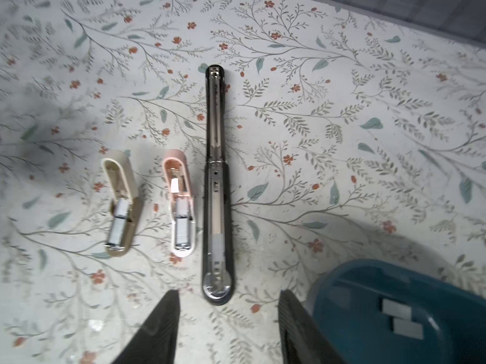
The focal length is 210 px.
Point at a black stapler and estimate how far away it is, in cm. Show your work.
Position in the image: (216, 194)
Edges: (218, 65), (218, 305)
Apparent size = 305 - 65 = 240 px
Physical size ≈ 28.5 cm
Distance from the camera = focal length * physical size / apparent size = 210 * 28.5 / 240 = 24.9 cm
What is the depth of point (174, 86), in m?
0.325
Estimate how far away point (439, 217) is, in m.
0.250
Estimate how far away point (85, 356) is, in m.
0.213
